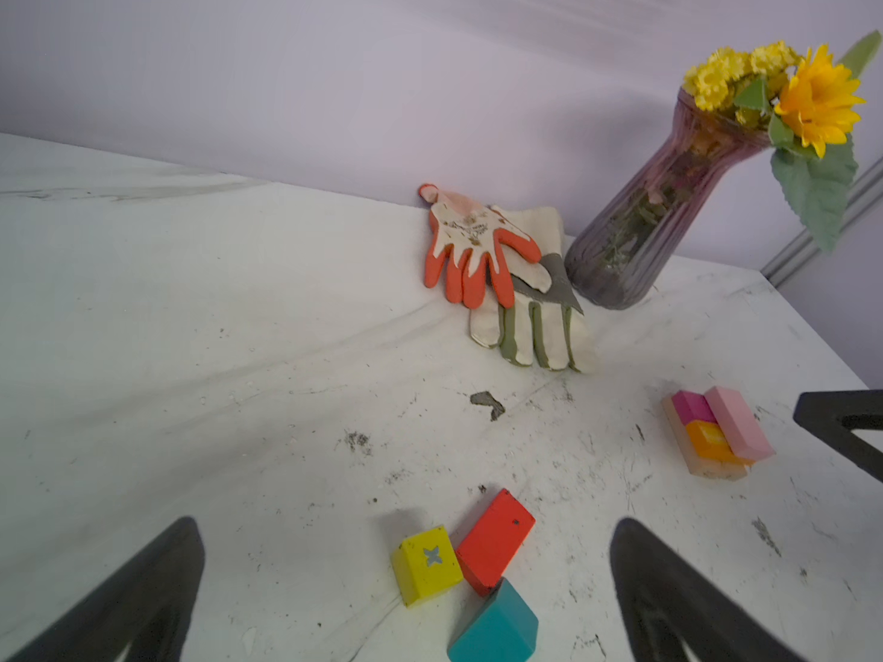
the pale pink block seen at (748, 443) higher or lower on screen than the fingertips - higher
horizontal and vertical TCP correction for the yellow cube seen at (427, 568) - right by 0.011 m / down by 0.141 m
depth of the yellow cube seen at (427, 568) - 0.234 m
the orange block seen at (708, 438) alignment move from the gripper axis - right by 0.269 m / down by 0.170 m
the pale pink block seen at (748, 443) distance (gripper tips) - 0.392 m
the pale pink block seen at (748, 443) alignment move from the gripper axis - right by 0.294 m / down by 0.164 m
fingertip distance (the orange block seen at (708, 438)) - 0.382 m
